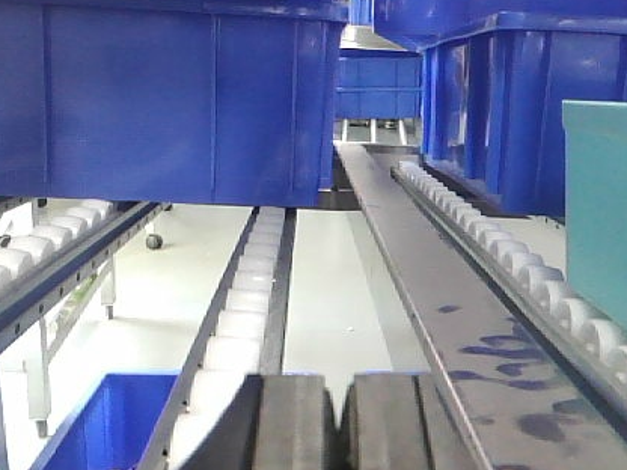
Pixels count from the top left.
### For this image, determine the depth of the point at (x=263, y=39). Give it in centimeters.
57.5cm

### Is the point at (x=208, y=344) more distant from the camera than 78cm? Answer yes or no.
no

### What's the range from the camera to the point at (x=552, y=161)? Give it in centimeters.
59.2cm

